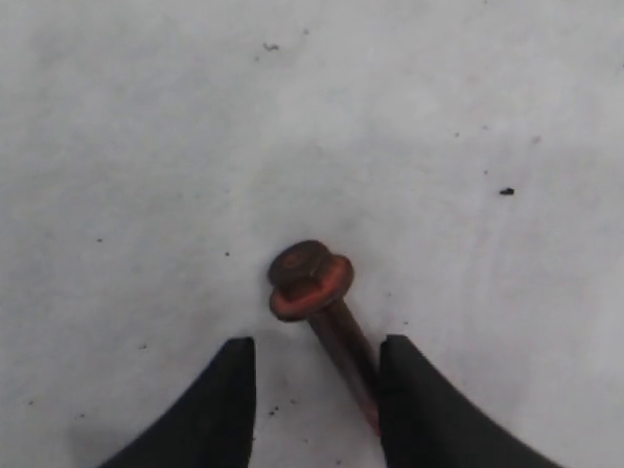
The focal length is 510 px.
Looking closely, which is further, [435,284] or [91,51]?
[435,284]

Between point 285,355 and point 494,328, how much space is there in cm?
5.5

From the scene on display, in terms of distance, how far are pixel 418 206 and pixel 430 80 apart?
29mm

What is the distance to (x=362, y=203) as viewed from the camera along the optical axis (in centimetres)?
11.9

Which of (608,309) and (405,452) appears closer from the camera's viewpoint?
(405,452)

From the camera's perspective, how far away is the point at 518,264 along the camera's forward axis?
12.9cm

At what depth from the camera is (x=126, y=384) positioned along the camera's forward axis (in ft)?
0.423

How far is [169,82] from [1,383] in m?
0.083

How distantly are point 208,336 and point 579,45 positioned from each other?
109mm

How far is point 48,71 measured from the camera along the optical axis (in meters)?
0.102

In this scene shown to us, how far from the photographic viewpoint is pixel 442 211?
0.400ft

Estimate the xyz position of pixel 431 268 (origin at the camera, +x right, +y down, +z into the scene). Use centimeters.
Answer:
(3.0, 0.9, 12.7)

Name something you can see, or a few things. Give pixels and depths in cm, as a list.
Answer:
- copper bolt (314,284): 11.1 cm
- tabletop (133,142): 10.9 cm

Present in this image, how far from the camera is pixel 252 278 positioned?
0.403 ft

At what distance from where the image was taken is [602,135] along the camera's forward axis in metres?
0.120

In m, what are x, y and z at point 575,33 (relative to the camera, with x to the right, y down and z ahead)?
(0.058, -0.044, 0.111)

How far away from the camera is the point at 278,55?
0.347 ft

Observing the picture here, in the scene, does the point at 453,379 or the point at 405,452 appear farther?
the point at 453,379
